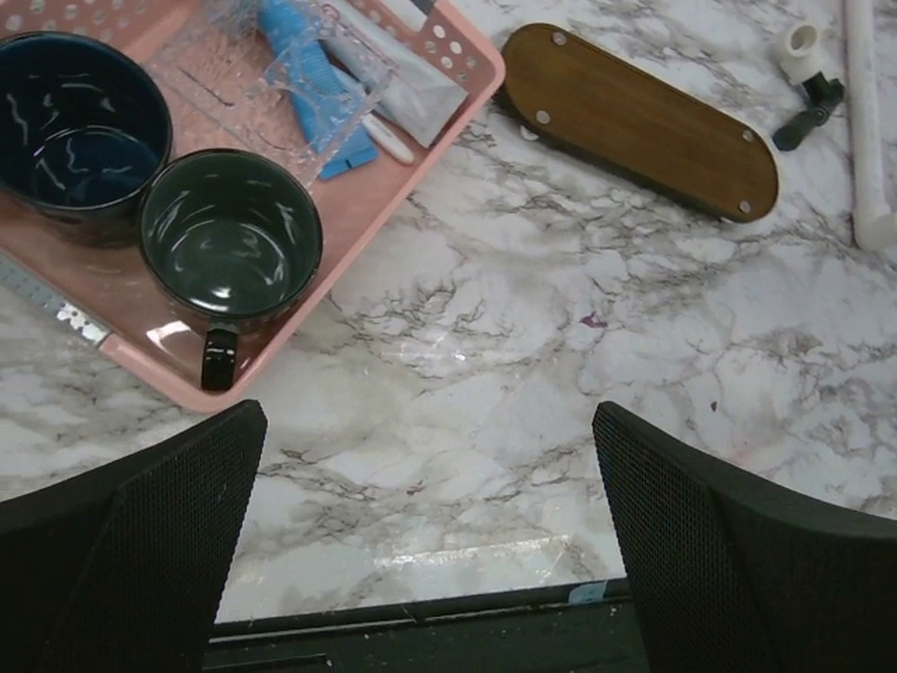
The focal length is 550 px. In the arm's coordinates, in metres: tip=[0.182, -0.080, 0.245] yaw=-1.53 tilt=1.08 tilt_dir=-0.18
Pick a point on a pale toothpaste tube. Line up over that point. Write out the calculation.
Pale toothpaste tube: at (418, 91)
Spot straight below the gripper: (310, 425)
Gap right in the image ~ 0.061 m
Gap up in the image ~ 0.236 m
Image right, in the arm's axes = (cos(yaw), sin(yaw)) = (cos(-1.53), sin(-1.53)) = (0.041, -0.999)
Image up, in the arm's axes = (-sin(yaw), cos(yaw)) = (0.999, 0.041)
Move = gap right * image right + gap up * image up = 0.061 * (0.041, -0.999) + 0.236 * (0.999, 0.041) = (0.238, -0.051) m
New position = tip + move = (0.182, -0.080) + (0.238, -0.051) = (0.420, -0.131) m
Distance to move = sqrt(0.238**2 + (-0.051)**2) = 0.243 m
Lined up before the move (within 0.02 m)? 0.243 >= 0.02, so no
